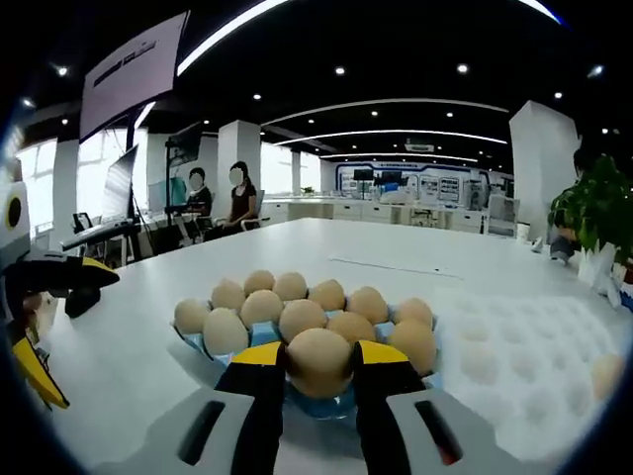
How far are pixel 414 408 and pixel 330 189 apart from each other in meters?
6.528

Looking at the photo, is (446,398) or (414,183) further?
(414,183)

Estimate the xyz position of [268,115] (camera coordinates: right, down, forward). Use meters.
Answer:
(-1.170, -2.969, 3.982)

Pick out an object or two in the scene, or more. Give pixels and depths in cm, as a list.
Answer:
- egg (318, 362): 9.6 cm

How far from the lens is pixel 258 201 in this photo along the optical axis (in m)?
2.318

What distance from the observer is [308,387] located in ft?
0.306

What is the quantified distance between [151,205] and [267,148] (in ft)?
11.853

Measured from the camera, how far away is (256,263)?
0.448 m

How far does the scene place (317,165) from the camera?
6105mm

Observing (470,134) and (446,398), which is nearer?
(446,398)

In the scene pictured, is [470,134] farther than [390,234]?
Yes

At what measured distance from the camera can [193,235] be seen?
6.668 feet

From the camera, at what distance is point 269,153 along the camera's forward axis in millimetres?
5586

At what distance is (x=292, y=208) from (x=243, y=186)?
4.031 feet

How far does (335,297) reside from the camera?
209mm

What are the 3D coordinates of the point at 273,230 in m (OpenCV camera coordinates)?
(-0.196, -0.066, 0.864)

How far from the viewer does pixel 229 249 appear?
559mm

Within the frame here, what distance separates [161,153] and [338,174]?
5146 millimetres
